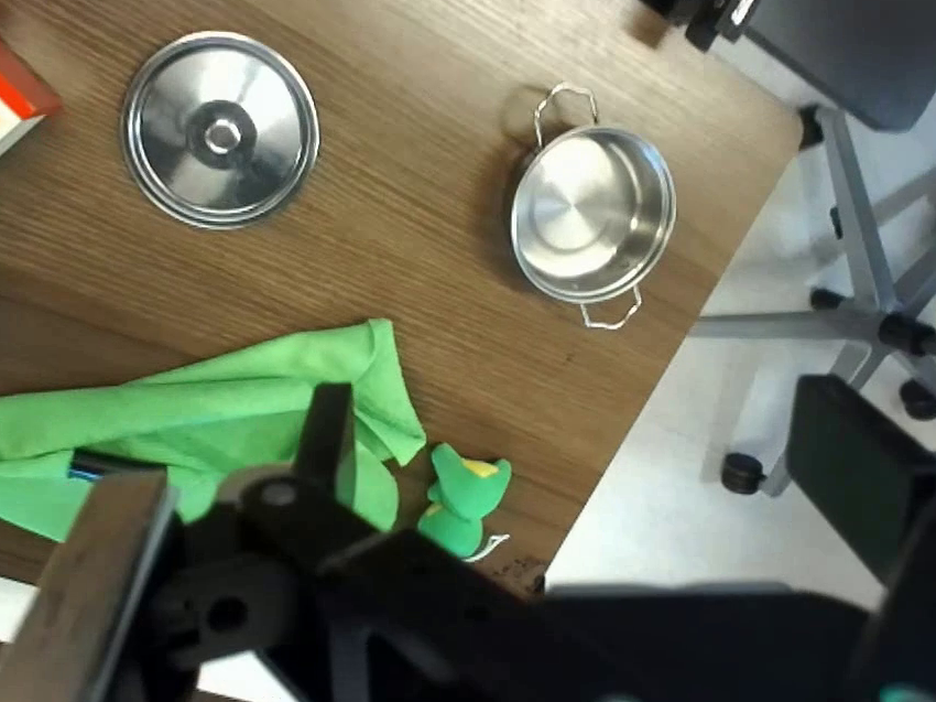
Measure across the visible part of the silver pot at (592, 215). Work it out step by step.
True span ≈ 10.0 cm
Edge pixels: (516, 190), (673, 229)
Apparent span = √((673 - 516)² + (229 - 190)²) = 162 px
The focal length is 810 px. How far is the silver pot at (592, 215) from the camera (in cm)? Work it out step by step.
Depth = focal length × true span / apparent span = 810 × 10.0 / 162 = 50.0 cm
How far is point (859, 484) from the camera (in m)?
0.14
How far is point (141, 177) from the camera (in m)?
0.42
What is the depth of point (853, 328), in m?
1.34
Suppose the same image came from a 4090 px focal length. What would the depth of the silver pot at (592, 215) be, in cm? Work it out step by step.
Depth = focal length × true span / apparent span = 4090 × 10.0 / 162 = 252.5 cm
